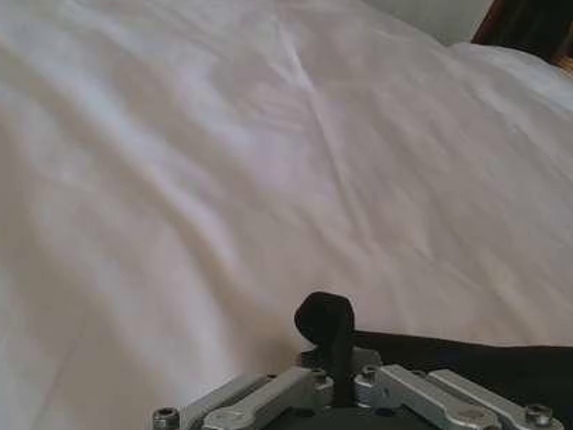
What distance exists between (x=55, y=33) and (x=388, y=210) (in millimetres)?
259

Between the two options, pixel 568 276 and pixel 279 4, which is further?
pixel 279 4

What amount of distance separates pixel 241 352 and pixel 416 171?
0.29 meters

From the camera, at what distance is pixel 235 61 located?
1.625 feet

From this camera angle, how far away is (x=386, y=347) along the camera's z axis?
0.24 meters

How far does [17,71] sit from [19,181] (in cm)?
12.0

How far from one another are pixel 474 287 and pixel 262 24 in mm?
438

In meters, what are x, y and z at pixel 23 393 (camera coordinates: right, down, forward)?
(-0.074, 0.051, 0.158)

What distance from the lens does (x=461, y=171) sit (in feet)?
1.70

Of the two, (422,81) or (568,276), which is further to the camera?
(422,81)

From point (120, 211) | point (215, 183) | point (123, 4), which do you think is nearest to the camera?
point (120, 211)

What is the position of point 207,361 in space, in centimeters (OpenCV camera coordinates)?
(-2.8, 5.2, 19.6)

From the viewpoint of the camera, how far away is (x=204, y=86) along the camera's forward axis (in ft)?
1.38

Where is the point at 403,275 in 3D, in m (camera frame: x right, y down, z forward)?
(0.063, 0.033, 0.299)

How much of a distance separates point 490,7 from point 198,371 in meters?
3.77

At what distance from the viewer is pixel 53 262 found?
8.08 inches

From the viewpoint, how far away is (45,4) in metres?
0.44

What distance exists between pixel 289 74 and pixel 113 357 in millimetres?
389

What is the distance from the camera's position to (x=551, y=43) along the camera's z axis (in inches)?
136.69

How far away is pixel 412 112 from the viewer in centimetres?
61.8

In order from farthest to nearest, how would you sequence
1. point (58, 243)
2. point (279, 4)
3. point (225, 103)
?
point (279, 4), point (225, 103), point (58, 243)

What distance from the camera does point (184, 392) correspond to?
181 mm

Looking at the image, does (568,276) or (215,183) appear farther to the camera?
(568,276)
